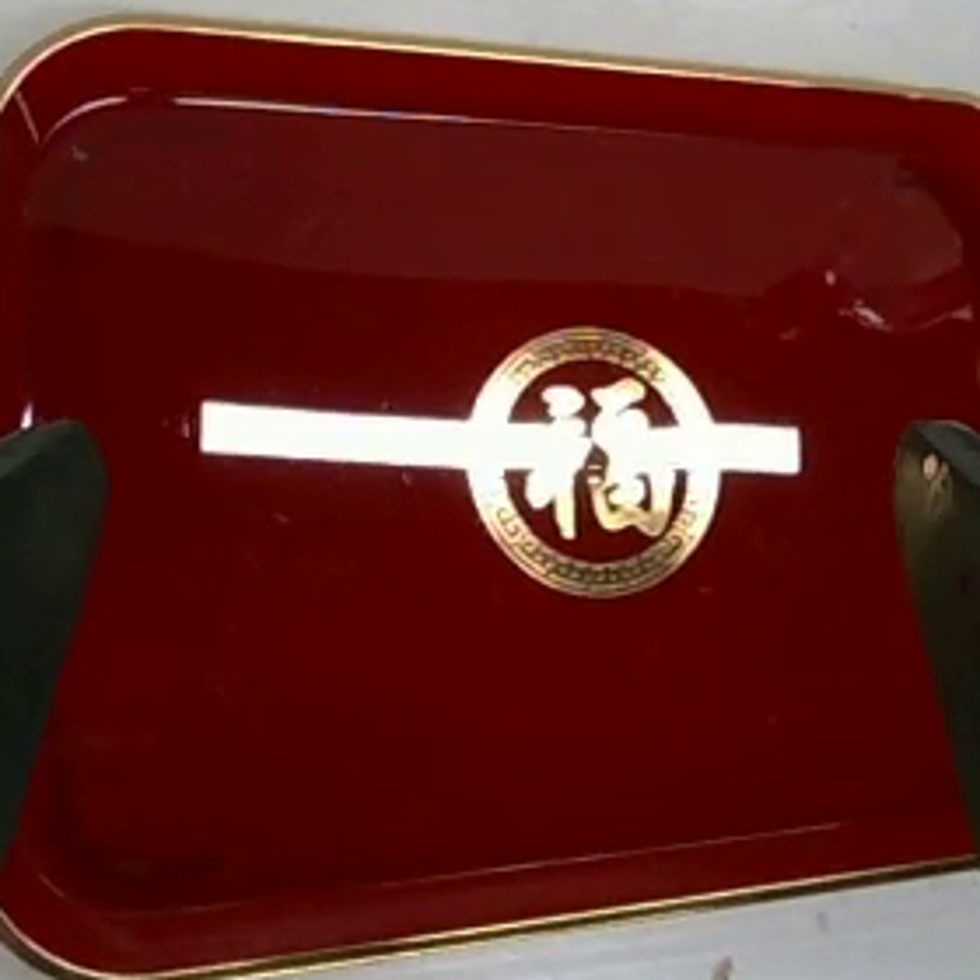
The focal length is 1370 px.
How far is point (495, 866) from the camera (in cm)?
25.4
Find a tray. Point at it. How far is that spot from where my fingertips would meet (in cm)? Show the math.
Where the fingertips would meet: at (490, 455), depth ≈ 14.9 cm
Tray: at (495, 372), depth ≈ 27.9 cm
Ahead = object depth - fingertip depth = 27.9 - 14.9 = 13.0 cm
Right of the fingertips ≈ -0.3 cm
Down from the fingertips ≈ -0.2 cm
Total distance = √(ahead² + right² + down²) = √(13.0² + (-0.3)² + (-0.2)²) = 13.0 cm
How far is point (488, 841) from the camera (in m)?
0.254
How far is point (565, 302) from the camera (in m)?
0.288
